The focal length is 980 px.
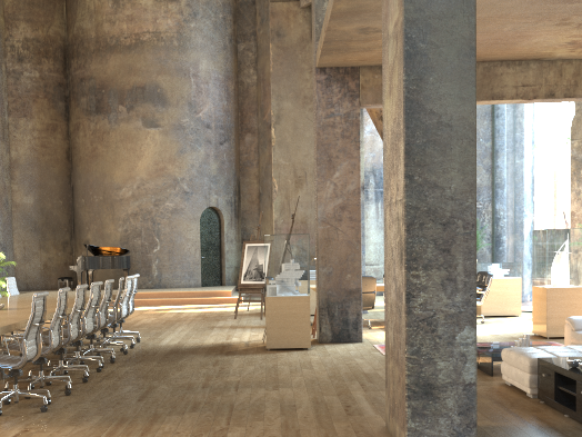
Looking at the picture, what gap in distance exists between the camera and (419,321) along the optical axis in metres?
6.20

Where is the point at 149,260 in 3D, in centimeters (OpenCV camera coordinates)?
(-397, 118, 2720)

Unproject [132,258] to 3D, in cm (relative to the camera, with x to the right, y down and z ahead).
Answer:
(-445, 112, 2724)

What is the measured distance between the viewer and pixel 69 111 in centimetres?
2910

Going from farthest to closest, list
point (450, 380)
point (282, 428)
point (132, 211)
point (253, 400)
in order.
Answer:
point (132, 211), point (253, 400), point (282, 428), point (450, 380)

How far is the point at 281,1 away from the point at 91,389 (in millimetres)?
13310

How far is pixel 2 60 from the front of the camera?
89.2 ft

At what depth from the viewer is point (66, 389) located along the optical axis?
945cm

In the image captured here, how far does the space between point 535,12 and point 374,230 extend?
16.4 metres

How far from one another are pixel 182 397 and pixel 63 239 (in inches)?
809

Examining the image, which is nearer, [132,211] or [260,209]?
[132,211]

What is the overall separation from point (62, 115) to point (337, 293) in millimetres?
17138

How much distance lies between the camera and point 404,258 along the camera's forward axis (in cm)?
622

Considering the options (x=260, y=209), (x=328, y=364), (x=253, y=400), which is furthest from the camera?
(x=260, y=209)

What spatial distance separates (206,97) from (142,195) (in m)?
3.31

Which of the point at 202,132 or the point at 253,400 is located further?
the point at 202,132

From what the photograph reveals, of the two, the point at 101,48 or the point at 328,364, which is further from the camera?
the point at 101,48

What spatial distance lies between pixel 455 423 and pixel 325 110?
27.2 ft

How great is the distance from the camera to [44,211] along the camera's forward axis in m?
28.0

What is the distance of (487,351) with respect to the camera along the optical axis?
10528mm

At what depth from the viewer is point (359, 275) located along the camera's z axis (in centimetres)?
1390

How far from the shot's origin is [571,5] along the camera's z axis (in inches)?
430

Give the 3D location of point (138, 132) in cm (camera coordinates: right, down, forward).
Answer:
(-425, -236, 2732)
